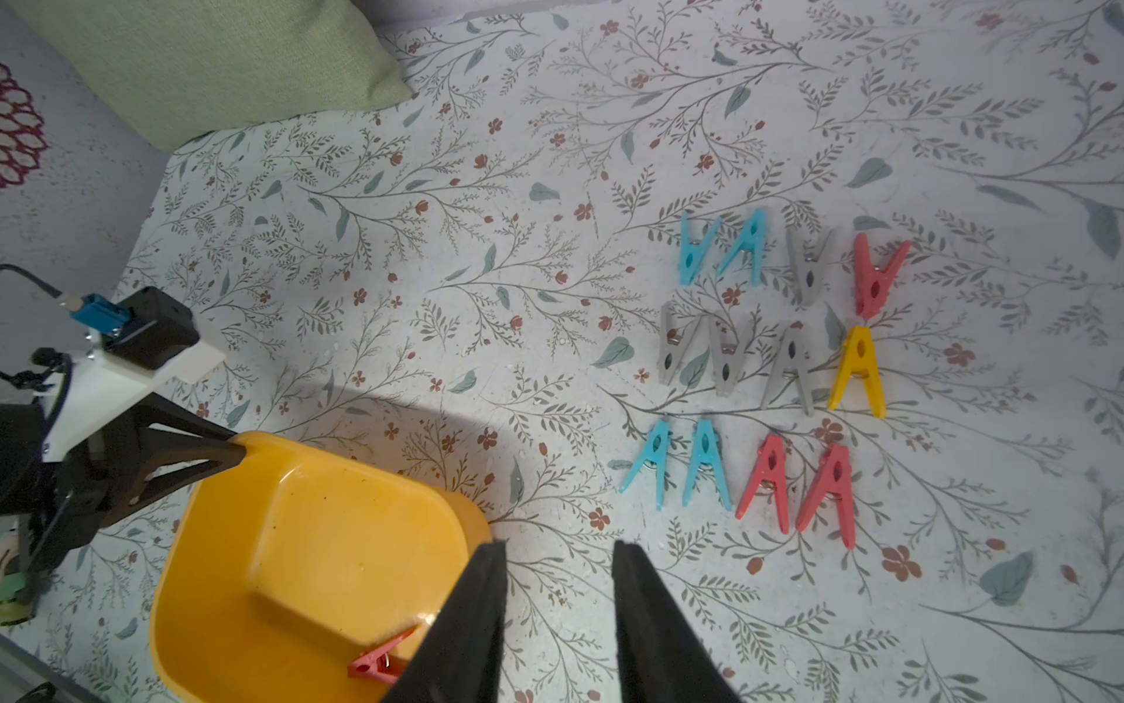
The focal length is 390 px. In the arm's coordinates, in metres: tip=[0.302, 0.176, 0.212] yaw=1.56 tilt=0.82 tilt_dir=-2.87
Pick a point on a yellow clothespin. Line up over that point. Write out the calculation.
Yellow clothespin: at (860, 362)
Where the gripper would land: (640, 513)
Gap right in the picture ≈ 0.147 m
Gap up in the picture ≈ 0.090 m
Picture right, in the arm's axes = (cos(yaw), sin(yaw)) = (cos(1.56), sin(1.56)) = (0.011, 1.000)
Picture up, in the arm's axes = (-sin(yaw), cos(yaw)) = (-1.000, 0.011)
Move = gap right × picture right + gap up × picture up = 0.147 × (0.011, 1.000) + 0.090 × (-1.000, 0.011) = (-0.088, 0.148) m
Goal = tip + move = (0.302, 0.176) + (-0.088, 0.148) = (0.214, 0.324) m
Length of the move = √((-0.088)² + 0.148²) = 0.172 m
Lined up already (within 0.02 m)? 0.172 ≥ 0.02, so no
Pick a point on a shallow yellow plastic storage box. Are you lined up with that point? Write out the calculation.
Shallow yellow plastic storage box: at (322, 552)
Where the gripper would land: (640, 513)
Gap right in the picture ≈ -0.268 m
Gap up in the picture ≈ -0.037 m
Picture right, in the arm's axes = (cos(yaw), sin(yaw)) = (cos(1.56), sin(1.56)) = (0.011, 1.000)
Picture up, in the arm's axes = (-sin(yaw), cos(yaw)) = (-1.000, 0.011)
Move = gap right × picture right + gap up × picture up = -0.268 × (0.011, 1.000) + (-0.037) × (-1.000, 0.011) = (0.034, -0.268) m
Goal = tip + move = (0.302, 0.176) + (0.034, -0.268) = (0.336, -0.092) m
Length of the move = √(0.034² + (-0.268)²) = 0.270 m
Lined up (within 0.02 m)? 0.270 ≥ 0.02, so no
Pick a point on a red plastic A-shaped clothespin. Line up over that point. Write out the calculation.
Red plastic A-shaped clothespin: at (872, 282)
Where the gripper would land: (640, 513)
Gap right in the picture ≈ 0.162 m
Gap up in the picture ≈ 0.141 m
Picture right, in the arm's axes = (cos(yaw), sin(yaw)) = (cos(1.56), sin(1.56)) = (0.011, 1.000)
Picture up, in the arm's axes = (-sin(yaw), cos(yaw)) = (-1.000, 0.011)
Move = gap right × picture right + gap up × picture up = 0.162 × (0.011, 1.000) + 0.141 × (-1.000, 0.011) = (-0.139, 0.164) m
Goal = tip + move = (0.302, 0.176) + (-0.139, 0.164) = (0.163, 0.340) m
Length of the move = √((-0.139)² + 0.164²) = 0.215 m
Lined up already (within 0.02 m)? 0.215 ≥ 0.02, so no
